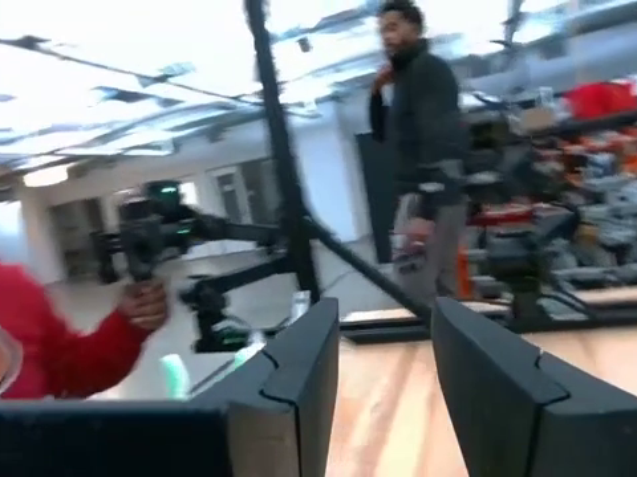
Give me the depth of point 572,64. Measure in meters. Just the number. 4.13
How far is point 125,163 from where the picture was taken? Measure in meters. Just the number. 5.55
Estimate depth: point 345,104. Measure in meters. Just the number. 5.26
Which is at less depth: point 252,178 or point 424,384? point 424,384
Tell me if point 295,225 is nearer to the camera than 0.5 meters. Return a boolean. False
Can you tell if point 235,390 is more than 0.1 meters away from the camera? Return a boolean. False
